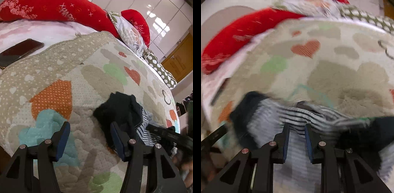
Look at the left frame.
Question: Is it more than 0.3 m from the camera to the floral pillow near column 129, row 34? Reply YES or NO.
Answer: YES

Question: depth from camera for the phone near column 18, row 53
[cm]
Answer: The camera is 14.6 cm from the phone near column 18, row 53.

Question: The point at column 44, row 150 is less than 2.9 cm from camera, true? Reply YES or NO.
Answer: NO

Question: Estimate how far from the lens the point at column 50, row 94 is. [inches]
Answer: Looks like 5.5 in.

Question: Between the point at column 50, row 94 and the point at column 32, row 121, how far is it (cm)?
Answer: Around 5.5 cm, point to point.

